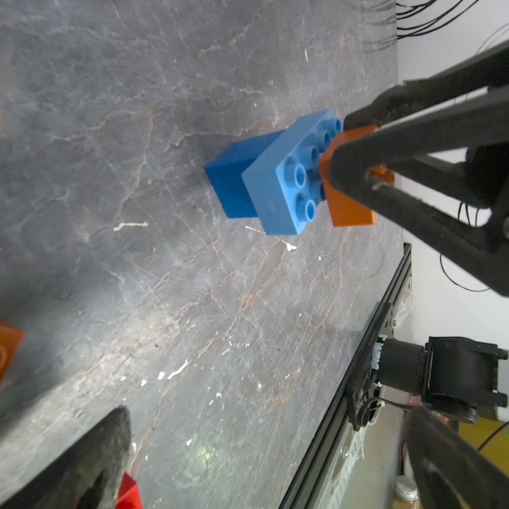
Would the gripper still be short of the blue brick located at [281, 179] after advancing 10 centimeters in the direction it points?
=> no
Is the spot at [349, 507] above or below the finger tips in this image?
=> In the image, the spot at [349, 507] is below the finger tips.
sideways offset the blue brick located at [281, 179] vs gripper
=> About 0.7 centimeters to the right.
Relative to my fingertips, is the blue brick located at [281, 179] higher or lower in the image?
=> In the image, the blue brick located at [281, 179] appears higher than the fingertips.
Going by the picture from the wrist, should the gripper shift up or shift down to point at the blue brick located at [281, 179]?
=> Shift up.
